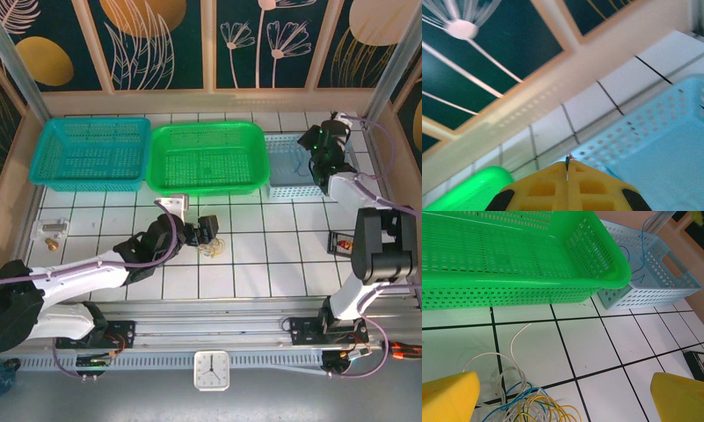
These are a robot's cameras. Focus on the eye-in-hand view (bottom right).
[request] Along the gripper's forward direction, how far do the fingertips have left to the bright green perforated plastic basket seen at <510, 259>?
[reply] 26.3 cm
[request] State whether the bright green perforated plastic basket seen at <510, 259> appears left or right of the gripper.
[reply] Left
